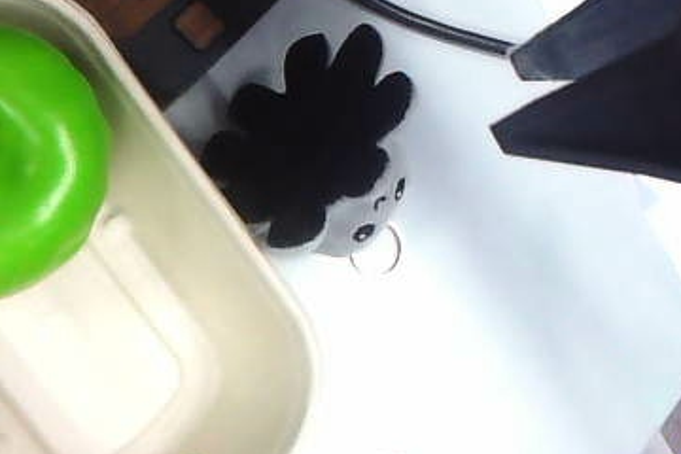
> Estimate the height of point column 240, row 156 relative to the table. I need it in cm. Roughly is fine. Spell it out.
three centimetres
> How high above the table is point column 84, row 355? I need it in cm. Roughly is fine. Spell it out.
zero centimetres
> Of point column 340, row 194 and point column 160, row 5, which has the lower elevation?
point column 160, row 5
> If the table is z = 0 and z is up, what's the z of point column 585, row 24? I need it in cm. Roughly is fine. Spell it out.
thirteen centimetres
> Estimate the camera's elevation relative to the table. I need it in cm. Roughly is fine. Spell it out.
thirty-one centimetres
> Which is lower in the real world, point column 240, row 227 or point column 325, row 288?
point column 325, row 288
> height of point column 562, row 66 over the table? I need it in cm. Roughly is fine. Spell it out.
twelve centimetres
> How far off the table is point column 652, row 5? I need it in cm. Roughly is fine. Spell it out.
fourteen centimetres
